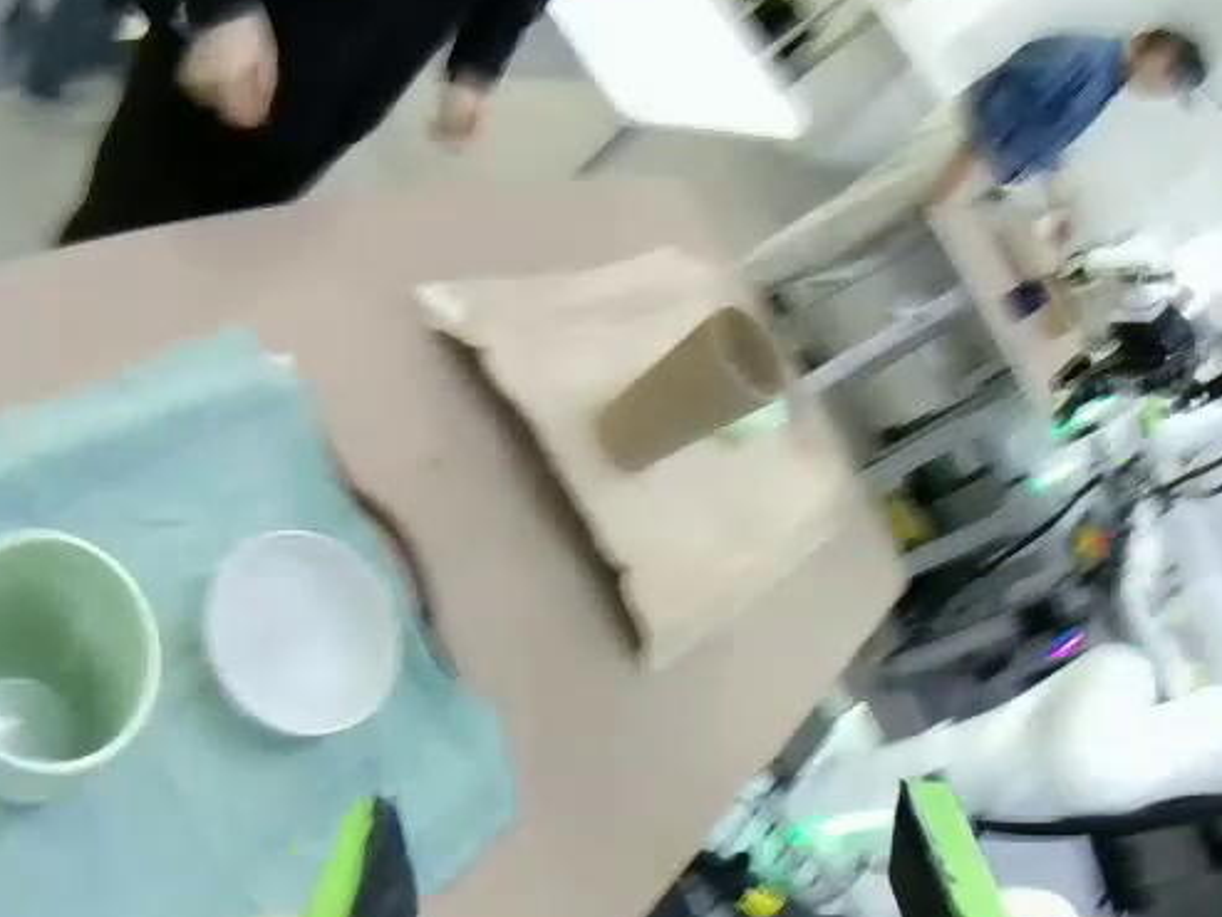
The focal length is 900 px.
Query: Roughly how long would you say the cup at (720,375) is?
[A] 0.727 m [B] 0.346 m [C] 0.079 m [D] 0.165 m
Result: [D]
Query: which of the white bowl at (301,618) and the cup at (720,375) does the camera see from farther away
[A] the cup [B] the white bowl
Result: [A]
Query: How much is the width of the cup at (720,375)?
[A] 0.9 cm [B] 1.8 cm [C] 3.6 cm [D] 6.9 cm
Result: [D]
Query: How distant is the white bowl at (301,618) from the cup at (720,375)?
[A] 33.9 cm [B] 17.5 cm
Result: [A]
